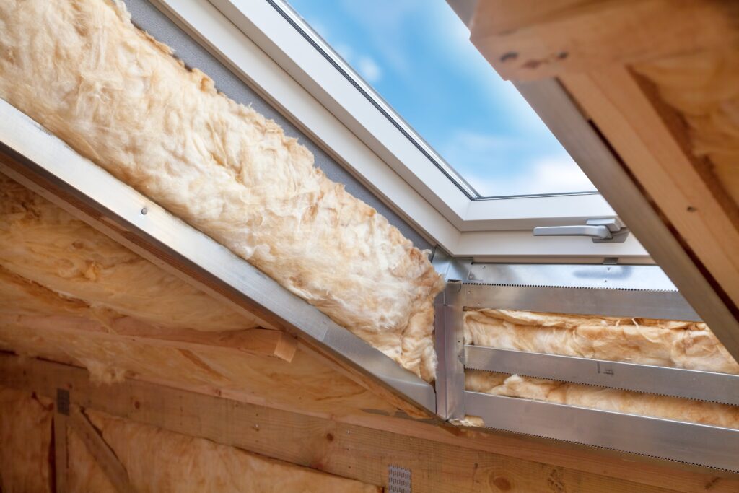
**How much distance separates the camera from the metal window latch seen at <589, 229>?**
Around 1.27 m.

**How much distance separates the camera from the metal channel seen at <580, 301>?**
Around 1.29 m.

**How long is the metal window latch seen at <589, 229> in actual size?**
Around 0.13 m.

